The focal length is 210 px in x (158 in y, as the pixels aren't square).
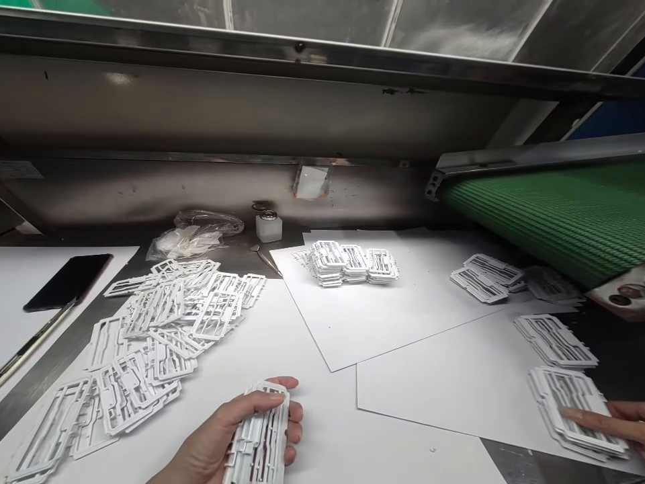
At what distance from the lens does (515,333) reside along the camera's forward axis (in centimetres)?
39.7

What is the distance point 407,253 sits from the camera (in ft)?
1.81

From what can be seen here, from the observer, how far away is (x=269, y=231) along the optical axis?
497mm

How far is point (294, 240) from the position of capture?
0.54 metres

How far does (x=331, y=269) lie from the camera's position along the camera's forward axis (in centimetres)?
39.7

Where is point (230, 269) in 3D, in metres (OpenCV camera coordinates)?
(-0.195, 0.076, 0.426)

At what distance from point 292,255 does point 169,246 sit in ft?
0.87

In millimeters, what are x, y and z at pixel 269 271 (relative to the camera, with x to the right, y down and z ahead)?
(-111, 82, 433)

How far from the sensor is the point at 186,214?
45.5cm

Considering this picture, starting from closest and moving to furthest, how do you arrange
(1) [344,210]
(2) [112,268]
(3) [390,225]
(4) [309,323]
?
1. (4) [309,323]
2. (2) [112,268]
3. (1) [344,210]
4. (3) [390,225]

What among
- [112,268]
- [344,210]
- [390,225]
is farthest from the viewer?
[390,225]

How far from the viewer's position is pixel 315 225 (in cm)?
59.0

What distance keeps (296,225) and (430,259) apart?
0.35m

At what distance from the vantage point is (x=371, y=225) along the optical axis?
623 mm

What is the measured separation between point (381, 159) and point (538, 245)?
0.39m

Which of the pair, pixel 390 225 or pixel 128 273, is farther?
pixel 390 225

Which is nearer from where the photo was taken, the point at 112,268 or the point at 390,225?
the point at 112,268

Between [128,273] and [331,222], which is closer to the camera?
[128,273]

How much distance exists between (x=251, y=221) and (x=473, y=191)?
1.515 feet

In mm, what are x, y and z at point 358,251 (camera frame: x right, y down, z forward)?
(72, 27, 452)

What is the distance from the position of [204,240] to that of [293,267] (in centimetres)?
21.4

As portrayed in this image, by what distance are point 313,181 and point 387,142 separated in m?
0.25

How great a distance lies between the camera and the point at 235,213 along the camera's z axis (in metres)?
0.50
